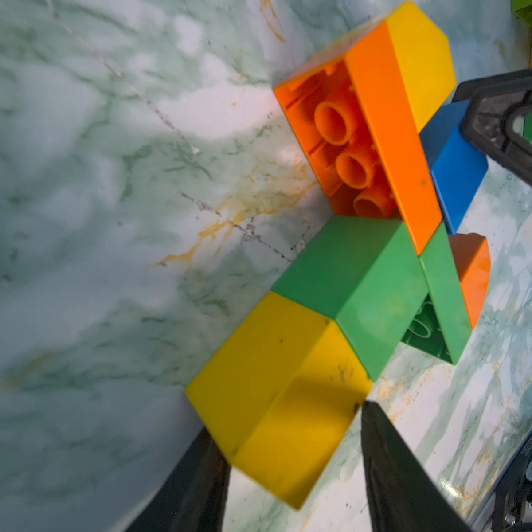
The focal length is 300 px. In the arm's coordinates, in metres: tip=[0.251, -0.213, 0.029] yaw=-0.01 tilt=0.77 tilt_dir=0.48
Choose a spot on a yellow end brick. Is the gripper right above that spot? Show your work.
Yellow end brick: at (268, 391)
Where the gripper would land: (291, 418)
Error right in the image: about -0.015 m
Error up in the image: about 0.019 m
Image right, in the arm's axes = (cos(yaw), sin(yaw)) = (cos(-0.01), sin(-0.01)) = (1.000, -0.010)
Image up, in the arm's axes = (-sin(yaw), cos(yaw)) = (0.010, 1.000)
Move = error right * image right + error up * image up = -0.015 * (1.000, -0.010) + 0.019 * (0.010, 1.000) = (-0.015, 0.019) m
New position = tip + move = (0.251, -0.213) + (-0.015, 0.019) = (0.236, -0.194) m
Length of the move = sqrt((-0.015)^2 + 0.019^2) = 0.024 m
Lined up (within 0.02 m)? 0.024 >= 0.02, so no
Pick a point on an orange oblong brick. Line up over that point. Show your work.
Orange oblong brick: at (388, 138)
Where the gripper would land: (291, 418)
Error right in the image: about 0.022 m
Error up in the image: about 0.081 m
Image right, in the arm's axes = (cos(yaw), sin(yaw)) = (cos(-0.01), sin(-0.01)) = (1.000, -0.010)
Image up, in the arm's axes = (-sin(yaw), cos(yaw)) = (0.010, 1.000)
Move = error right * image right + error up * image up = 0.022 * (1.000, -0.010) + 0.081 * (0.010, 1.000) = (0.023, 0.081) m
New position = tip + move = (0.251, -0.213) + (0.023, 0.081) = (0.274, -0.132) m
Length of the move = sqrt(0.023^2 + 0.081^2) = 0.084 m
Lined up to begin with (within 0.02 m)? 0.084 >= 0.02, so no
